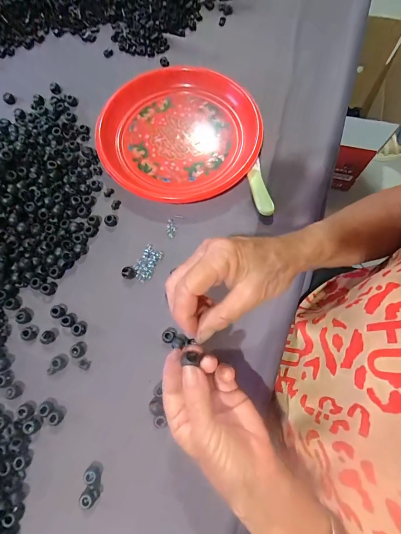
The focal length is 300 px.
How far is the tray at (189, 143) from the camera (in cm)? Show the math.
Edge pixels: (95, 135), (263, 135)
Real span ~ 24.3 cm
Span in pixels = 263 - 95 = 168 px
Depth = focal length * real span / span in pixels = 300 * 24.3 / 168 = 43.4 cm
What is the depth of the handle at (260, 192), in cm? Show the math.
Edge pixels: (251, 169), (270, 216)
Real span ~ 7.0 cm
Span in pixels = sqrt((270 - 251)**2 + (216 - 169)**2) = 51 px
Depth = focal length * real span / span in pixels = 300 * 7.0 / 51 = 41.2 cm
